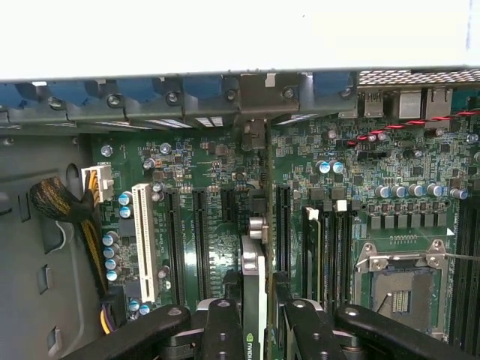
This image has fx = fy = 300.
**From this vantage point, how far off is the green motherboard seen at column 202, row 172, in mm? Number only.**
216

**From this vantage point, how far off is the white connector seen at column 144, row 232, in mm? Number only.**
209

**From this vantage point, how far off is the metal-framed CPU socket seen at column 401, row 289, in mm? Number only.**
235

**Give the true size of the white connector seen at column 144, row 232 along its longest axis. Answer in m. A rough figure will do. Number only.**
0.09

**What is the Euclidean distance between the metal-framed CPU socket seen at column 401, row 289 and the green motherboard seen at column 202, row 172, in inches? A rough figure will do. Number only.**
7

